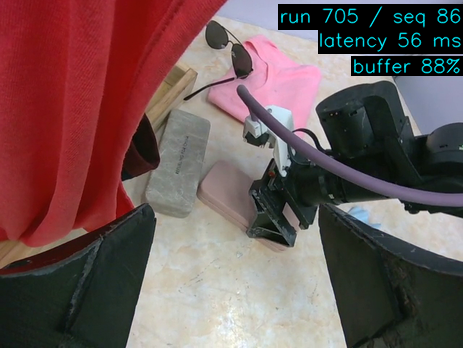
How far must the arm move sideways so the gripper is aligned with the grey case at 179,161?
Looks like 82 millimetres left.
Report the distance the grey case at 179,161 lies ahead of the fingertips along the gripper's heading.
About 188 millimetres.
